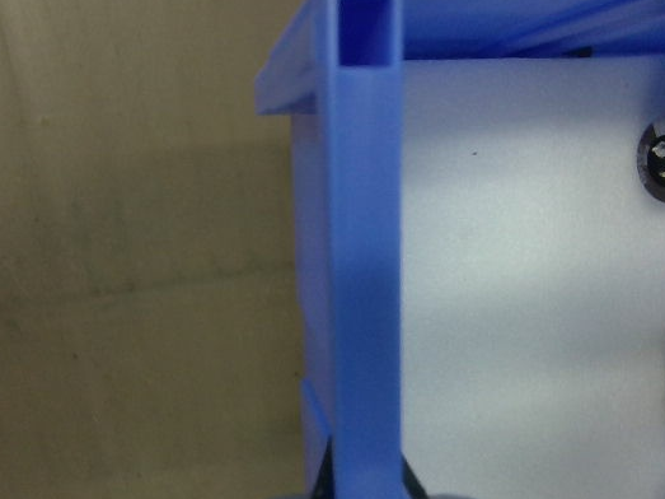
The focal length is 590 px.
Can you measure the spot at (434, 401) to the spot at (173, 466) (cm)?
15.8 cm

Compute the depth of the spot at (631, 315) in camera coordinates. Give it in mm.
253 mm

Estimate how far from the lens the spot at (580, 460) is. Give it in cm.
26.3 cm

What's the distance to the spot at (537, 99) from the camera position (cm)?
23.1 cm

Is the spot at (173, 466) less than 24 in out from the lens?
yes

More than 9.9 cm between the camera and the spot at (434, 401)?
yes

